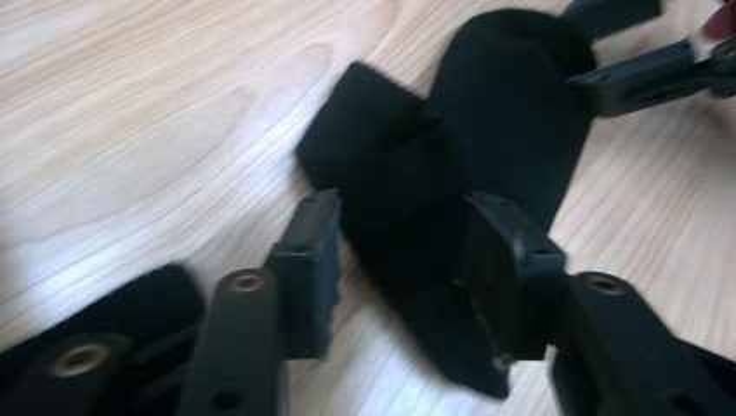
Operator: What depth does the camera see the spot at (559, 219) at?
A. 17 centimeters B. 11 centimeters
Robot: A
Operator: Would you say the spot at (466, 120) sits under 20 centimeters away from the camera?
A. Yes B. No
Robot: A
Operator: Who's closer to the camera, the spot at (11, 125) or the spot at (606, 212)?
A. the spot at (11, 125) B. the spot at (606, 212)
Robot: A
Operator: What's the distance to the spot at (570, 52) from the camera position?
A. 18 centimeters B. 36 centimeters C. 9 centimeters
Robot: A
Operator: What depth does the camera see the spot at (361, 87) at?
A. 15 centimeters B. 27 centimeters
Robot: A
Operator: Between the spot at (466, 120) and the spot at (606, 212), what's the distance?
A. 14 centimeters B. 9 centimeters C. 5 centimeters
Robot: B
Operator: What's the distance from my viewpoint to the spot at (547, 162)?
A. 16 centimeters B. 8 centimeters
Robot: A
